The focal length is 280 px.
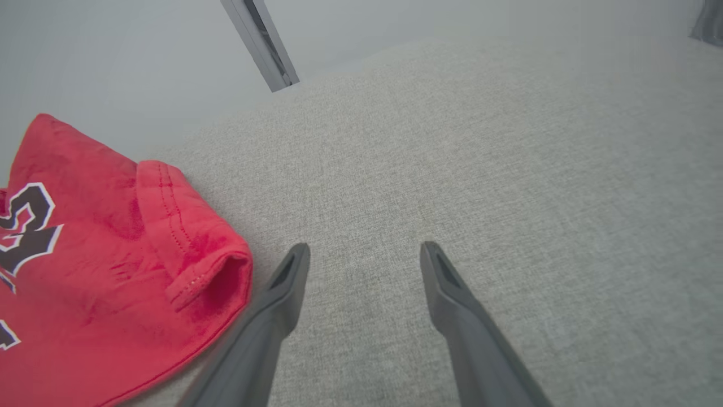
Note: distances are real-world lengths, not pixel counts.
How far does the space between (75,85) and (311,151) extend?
670 mm

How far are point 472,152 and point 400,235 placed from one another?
64 mm

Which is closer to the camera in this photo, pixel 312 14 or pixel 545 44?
pixel 545 44

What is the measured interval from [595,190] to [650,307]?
0.051 metres

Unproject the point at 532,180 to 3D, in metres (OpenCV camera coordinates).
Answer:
(0.083, -0.011, 0.133)

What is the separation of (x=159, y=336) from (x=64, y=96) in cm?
73.5

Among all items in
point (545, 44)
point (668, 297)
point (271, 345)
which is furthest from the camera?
point (545, 44)

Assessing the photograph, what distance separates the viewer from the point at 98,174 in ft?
0.570

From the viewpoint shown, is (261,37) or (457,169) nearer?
(457,169)

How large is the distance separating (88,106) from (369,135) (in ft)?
2.347

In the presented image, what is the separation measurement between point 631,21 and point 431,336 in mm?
286

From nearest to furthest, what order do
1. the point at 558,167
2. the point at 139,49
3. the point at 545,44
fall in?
the point at 558,167 < the point at 545,44 < the point at 139,49

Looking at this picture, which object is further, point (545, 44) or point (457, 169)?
point (545, 44)

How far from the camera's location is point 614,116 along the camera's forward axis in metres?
0.142

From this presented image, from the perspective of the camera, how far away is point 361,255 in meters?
0.133

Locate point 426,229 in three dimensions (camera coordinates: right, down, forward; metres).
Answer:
(0.032, 0.012, 0.133)

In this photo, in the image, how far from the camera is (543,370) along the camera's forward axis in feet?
0.297

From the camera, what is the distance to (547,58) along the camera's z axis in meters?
0.196

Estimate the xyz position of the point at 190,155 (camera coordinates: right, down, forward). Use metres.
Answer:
(-0.158, -0.045, 0.264)

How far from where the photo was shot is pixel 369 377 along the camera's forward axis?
100 mm

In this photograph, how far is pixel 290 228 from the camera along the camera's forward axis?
6.20 inches

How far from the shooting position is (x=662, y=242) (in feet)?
0.329

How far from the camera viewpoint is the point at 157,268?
5.53 inches
